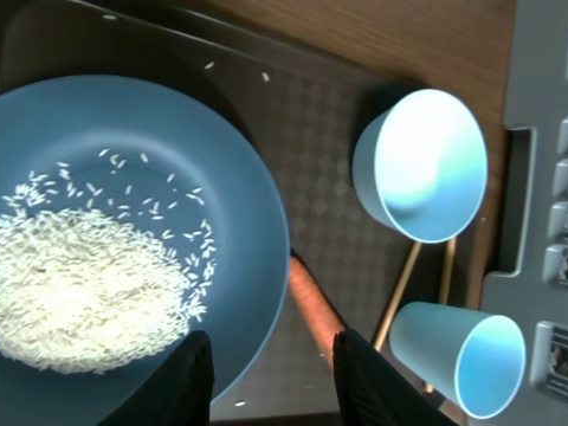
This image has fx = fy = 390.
The light blue cup located at (x=458, y=344) is positioned to the gripper's right.
The approach-axis offset between the TCP and the light blue cup located at (x=458, y=344) is 13.0 cm.
